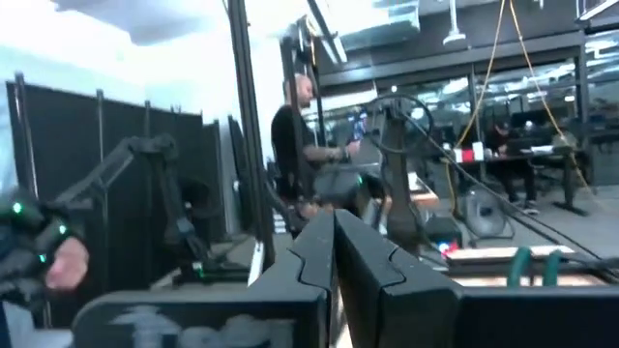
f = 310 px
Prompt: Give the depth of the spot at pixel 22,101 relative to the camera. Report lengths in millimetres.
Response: 2085

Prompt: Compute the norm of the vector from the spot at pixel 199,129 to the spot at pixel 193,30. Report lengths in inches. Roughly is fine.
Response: 44

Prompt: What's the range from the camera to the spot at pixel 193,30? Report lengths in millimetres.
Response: 3542

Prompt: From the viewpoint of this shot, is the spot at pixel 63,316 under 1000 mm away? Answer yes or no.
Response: No.

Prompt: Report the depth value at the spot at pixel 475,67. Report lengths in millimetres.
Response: 4158

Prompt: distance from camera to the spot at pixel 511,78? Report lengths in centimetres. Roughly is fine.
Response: 409

